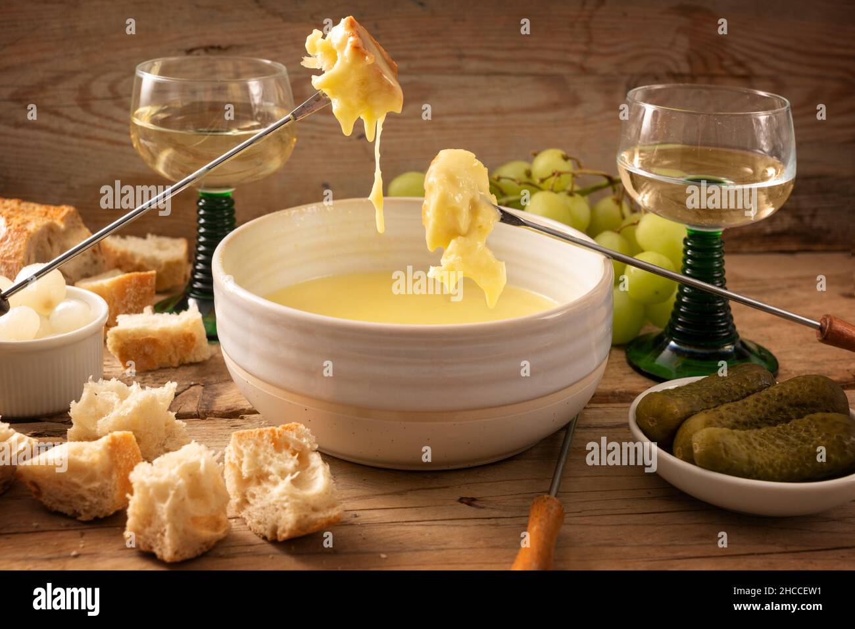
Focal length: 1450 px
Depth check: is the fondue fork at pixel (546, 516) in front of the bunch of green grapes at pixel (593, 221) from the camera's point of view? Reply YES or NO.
YES.
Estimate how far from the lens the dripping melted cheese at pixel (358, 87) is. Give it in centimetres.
65
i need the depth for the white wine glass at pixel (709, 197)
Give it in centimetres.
73
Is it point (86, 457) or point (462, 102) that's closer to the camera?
point (86, 457)
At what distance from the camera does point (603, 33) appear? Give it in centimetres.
92
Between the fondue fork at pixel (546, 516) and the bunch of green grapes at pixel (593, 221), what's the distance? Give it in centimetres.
31
